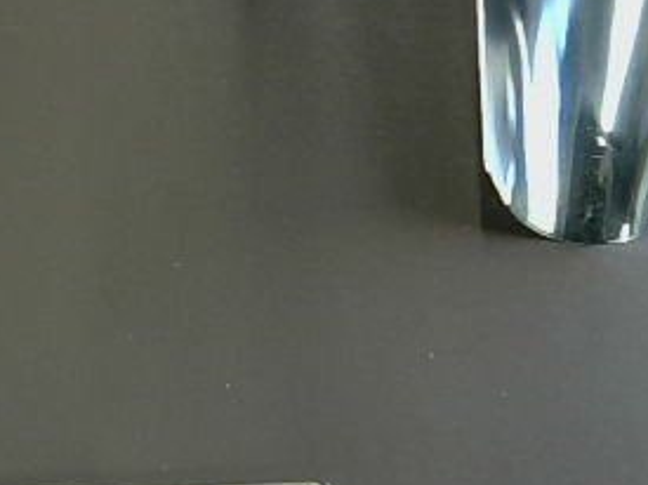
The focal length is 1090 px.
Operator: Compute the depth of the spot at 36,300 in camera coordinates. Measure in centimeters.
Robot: 36.9 centimeters.
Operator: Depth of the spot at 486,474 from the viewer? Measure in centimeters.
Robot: 35.1 centimeters.
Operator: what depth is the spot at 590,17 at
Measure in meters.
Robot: 0.357 meters.
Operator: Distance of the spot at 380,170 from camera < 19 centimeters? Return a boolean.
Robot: False
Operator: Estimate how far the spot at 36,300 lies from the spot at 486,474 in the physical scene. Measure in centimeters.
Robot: 16.0 centimeters.
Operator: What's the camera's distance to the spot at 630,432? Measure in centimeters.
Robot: 35.2 centimeters.
